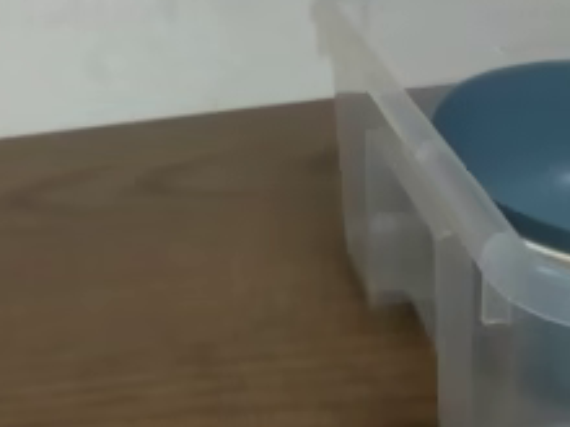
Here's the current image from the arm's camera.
The depth of the spot at <332, 226> is 49 centimetres.
The camera sees the spot at <22, 257> at a depth of 46 centimetres.
The camera sees the spot at <307, 270> at a depth of 45 centimetres.
Checking the spot at <330, 146> against the spot at <257, 285>, the one with less depth is the spot at <257, 285>.
Taking depth into account, the spot at <330, 146> and the spot at <475, 27> are 16 centimetres apart.
The depth of the spot at <516, 109> is 41 centimetres.
